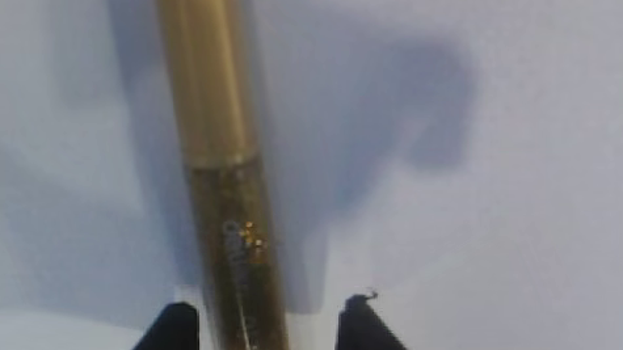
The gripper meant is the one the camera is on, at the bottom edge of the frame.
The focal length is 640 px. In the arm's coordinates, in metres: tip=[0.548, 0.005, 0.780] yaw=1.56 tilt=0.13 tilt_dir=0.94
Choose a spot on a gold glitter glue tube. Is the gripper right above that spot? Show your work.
Gold glitter glue tube: pixel (230, 240)
Going straight down, the gripper lands at: (268, 341)
Error right in the picture ≈ -0.007 m
Error up in the picture ≈ 0.022 m
Picture right, in the arm's axes = (cos(yaw), sin(yaw)) = (cos(1.56), sin(1.56)) = (0.011, 1.000)
Picture up, in the arm's axes = (-sin(yaw), cos(yaw)) = (-1.000, 0.011)
Move = error right * picture right + error up * picture up = -0.007 * (0.011, 1.000) + 0.022 * (-1.000, 0.011) = (-0.022, -0.007) m
Target = tip + move = (0.548, 0.005) + (-0.022, -0.007) = (0.526, -0.002) m
Distance to move = sqrt((-0.022)^2 + (-0.007)^2) = 0.023 m
Lined up (within 0.02 m)? 0.023 >= 0.02, so no
